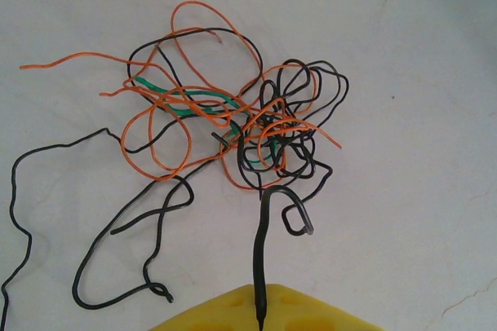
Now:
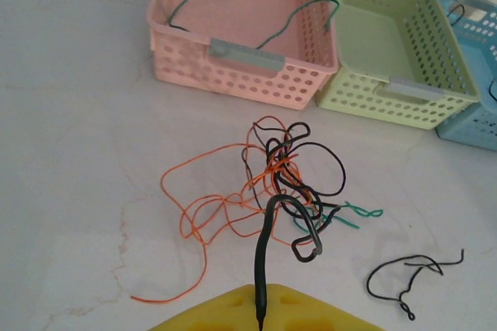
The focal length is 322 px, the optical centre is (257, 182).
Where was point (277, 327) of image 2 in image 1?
on the gripper
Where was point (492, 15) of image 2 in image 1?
out of view
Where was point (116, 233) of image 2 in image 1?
out of view
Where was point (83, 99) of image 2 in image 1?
out of view
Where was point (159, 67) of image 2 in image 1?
out of view
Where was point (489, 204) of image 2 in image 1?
[494, 41]
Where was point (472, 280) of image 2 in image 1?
[474, 149]
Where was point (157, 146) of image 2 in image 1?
out of view
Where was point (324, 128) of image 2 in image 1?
out of view
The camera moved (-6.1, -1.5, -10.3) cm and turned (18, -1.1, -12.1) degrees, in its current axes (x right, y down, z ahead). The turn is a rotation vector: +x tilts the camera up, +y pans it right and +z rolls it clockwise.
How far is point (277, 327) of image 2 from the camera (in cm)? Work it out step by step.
Same point in image 1: it moves with the camera, so can't triangulate
Depth ≈ 6.9 cm
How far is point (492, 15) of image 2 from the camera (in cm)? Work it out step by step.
Same point in image 1: out of view, so can't triangulate
Depth ≈ 59.1 cm
